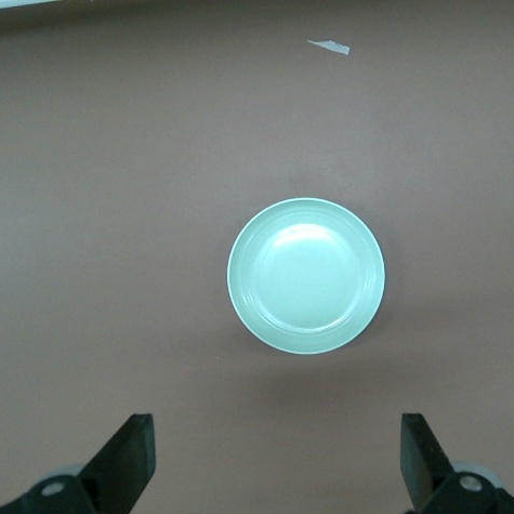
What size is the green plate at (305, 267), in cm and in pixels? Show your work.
True size ≈ 19.8 cm
Edge pixels: (227, 275), (384, 275)
Size in pixels = 384 - 227 = 157 px
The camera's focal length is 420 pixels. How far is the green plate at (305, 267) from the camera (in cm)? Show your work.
Depth = focal length * true size / size in pixels = 420 * 19.8 / 157 = 53.0 cm
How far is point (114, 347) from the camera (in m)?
0.569
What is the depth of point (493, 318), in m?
0.547
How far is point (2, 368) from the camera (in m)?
0.577
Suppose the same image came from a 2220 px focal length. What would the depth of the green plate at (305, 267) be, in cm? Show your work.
Depth = focal length * true size / size in pixels = 2220 * 19.8 / 157 = 280.0 cm
